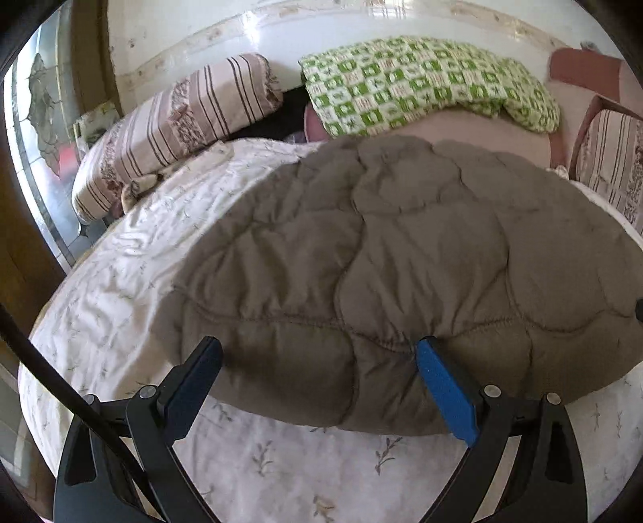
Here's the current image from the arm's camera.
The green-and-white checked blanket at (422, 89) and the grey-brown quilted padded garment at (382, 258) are 51.0 cm apart.
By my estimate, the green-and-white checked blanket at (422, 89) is 40.1 cm from the camera.
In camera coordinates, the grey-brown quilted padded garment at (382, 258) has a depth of 13.1 cm.
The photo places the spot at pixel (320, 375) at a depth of 10.5 cm.
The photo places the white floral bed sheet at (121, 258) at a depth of 34.1 cm.
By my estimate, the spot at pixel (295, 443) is 12.8 cm from the camera.
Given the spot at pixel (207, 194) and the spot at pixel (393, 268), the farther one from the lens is the spot at pixel (207, 194).
